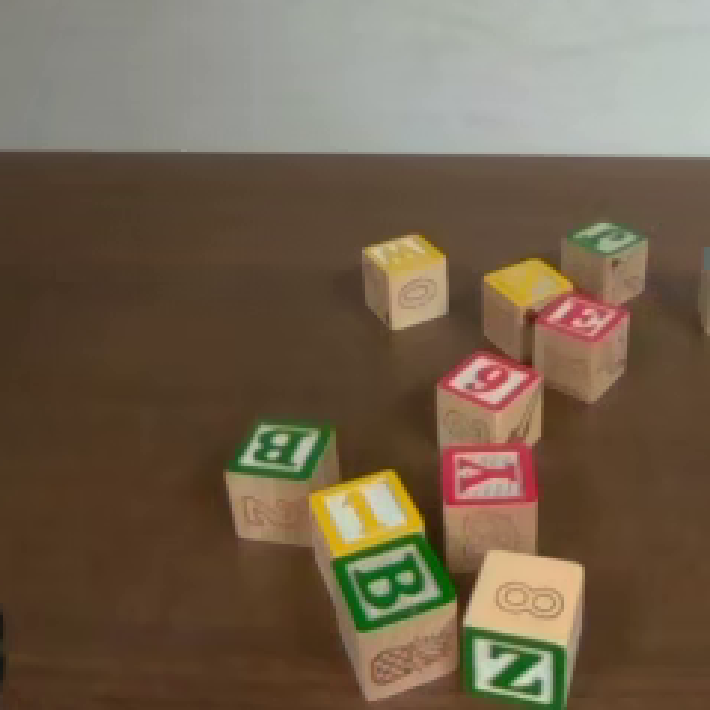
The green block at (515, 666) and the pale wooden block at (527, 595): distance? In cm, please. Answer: About 1.9 centimeters.
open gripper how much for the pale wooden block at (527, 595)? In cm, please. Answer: About 3.2 centimeters.
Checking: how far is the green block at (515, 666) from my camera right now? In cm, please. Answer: About 26.8 centimeters.
